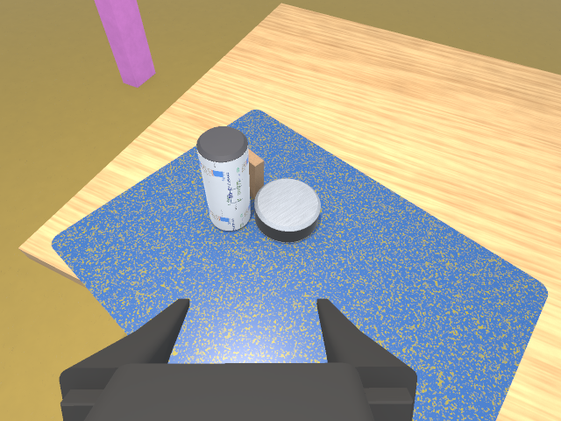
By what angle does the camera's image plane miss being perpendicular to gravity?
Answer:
about 37°
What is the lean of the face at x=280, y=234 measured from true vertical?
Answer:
about 1°
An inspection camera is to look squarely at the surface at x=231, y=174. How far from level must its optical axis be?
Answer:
about 0°
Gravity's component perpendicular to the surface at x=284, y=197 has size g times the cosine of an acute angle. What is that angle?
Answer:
about 0°
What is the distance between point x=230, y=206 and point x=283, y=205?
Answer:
about 7 centimetres
